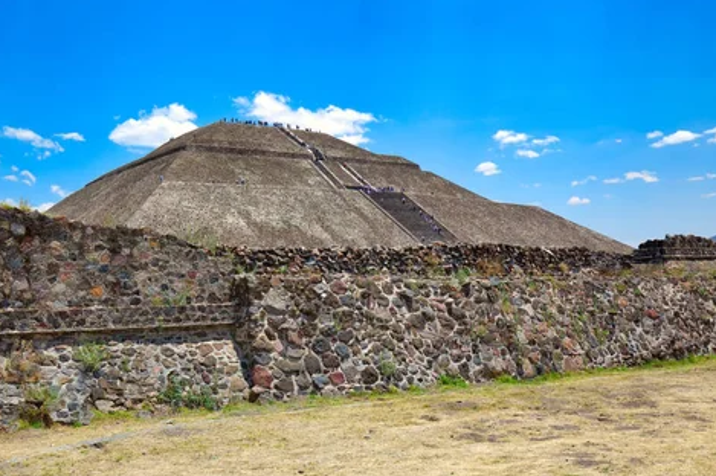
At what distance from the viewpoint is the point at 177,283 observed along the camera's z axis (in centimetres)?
1266

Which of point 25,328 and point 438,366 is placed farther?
point 438,366

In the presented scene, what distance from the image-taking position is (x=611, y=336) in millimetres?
17134

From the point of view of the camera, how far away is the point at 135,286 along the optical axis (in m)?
12.2

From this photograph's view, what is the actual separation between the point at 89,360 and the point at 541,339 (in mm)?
8881

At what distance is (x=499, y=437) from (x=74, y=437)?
5357 millimetres

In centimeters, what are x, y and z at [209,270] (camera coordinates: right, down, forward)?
(-249, 55, 1299)

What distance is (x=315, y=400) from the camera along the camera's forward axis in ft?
40.8

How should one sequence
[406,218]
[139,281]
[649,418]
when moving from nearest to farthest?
[649,418], [139,281], [406,218]

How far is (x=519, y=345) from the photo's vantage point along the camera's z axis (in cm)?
1539

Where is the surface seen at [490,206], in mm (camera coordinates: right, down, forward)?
(8408, -1986, 49762)

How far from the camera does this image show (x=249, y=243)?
3047cm

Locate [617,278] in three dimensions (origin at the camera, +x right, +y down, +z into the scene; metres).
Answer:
(6.06, 0.95, 18.47)

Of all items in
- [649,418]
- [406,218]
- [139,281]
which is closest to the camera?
[649,418]

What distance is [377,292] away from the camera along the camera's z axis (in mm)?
14190

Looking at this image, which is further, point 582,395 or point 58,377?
point 582,395

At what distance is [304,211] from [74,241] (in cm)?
2536

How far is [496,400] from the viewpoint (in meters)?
12.4

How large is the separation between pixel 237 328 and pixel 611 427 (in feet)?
19.6

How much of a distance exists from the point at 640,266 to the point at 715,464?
18766mm

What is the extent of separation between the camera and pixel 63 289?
37.7ft

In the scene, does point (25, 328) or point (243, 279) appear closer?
point (25, 328)

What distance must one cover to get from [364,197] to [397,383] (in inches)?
1184
